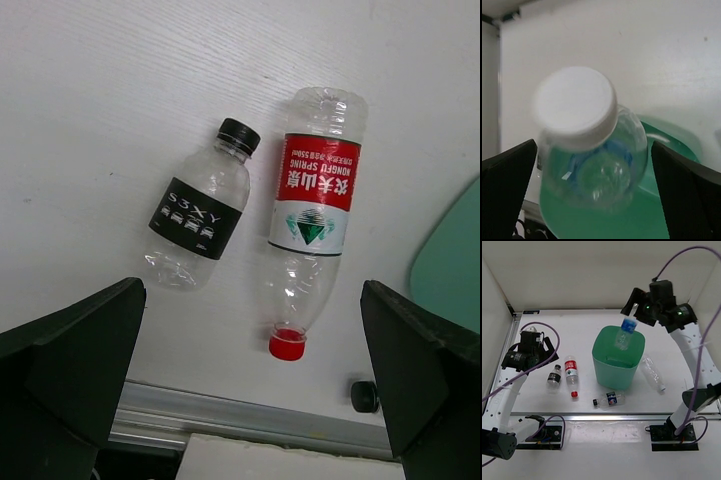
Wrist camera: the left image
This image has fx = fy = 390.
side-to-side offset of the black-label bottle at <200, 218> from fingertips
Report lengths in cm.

4.1 cm left to line up with the black-label bottle at <200, 218>.

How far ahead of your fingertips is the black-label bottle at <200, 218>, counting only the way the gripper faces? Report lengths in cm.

11.2 cm along the approach axis.

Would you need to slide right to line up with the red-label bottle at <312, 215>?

yes

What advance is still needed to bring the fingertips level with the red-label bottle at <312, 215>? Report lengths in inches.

5.0 in or so.

